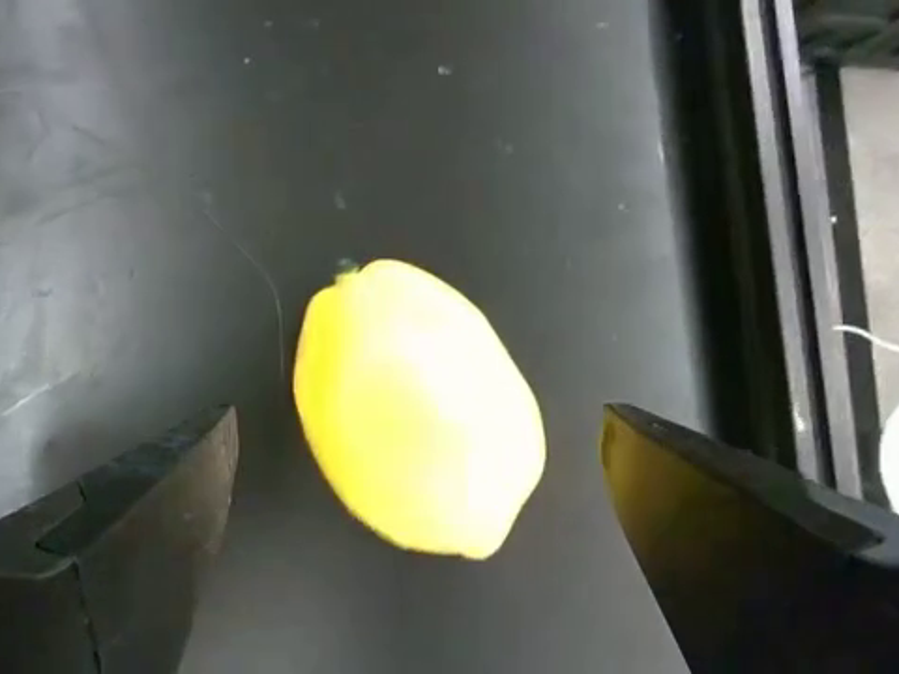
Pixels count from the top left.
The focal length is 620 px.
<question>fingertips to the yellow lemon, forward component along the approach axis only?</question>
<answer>~1.5 centimeters</answer>
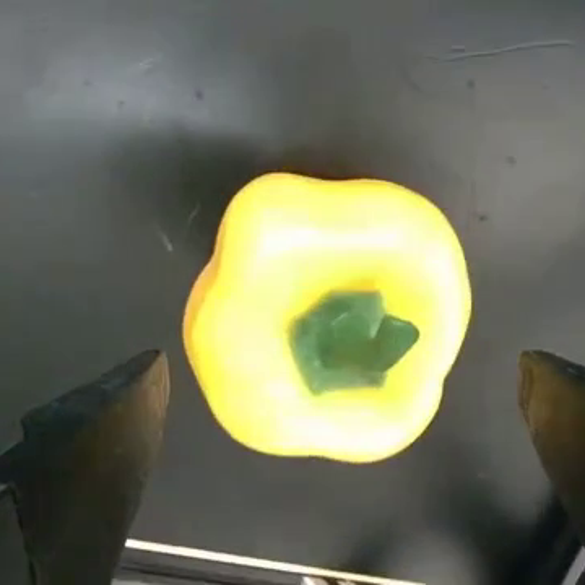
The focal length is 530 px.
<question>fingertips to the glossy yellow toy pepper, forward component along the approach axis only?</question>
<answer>~2.2 centimeters</answer>
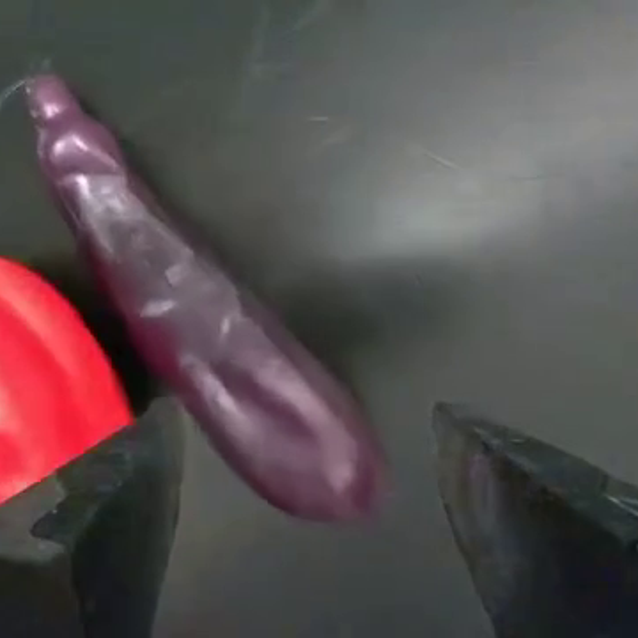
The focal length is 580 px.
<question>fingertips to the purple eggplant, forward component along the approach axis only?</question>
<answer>~5.0 centimeters</answer>
